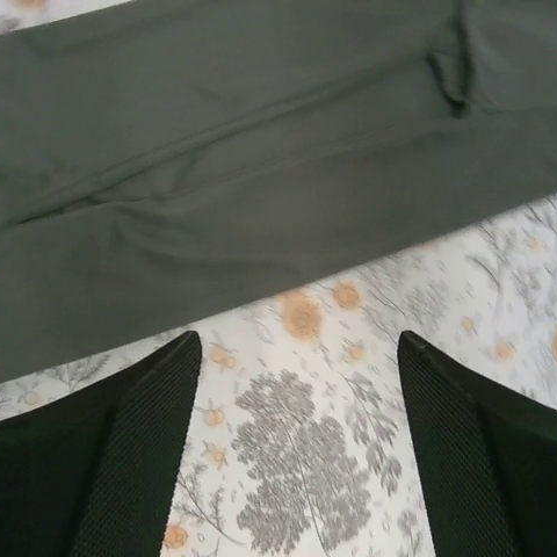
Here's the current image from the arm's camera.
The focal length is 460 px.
(1) State the lateral offset of the grey cloth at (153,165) with respect to the gripper tips.
[A] 10.4 cm left
[B] 10.4 cm right
Solution: A
(2) After a 41 cm push forward along its pointing axis, is the end effector still shy of the grey cloth?
[A] No
[B] Yes
Solution: A
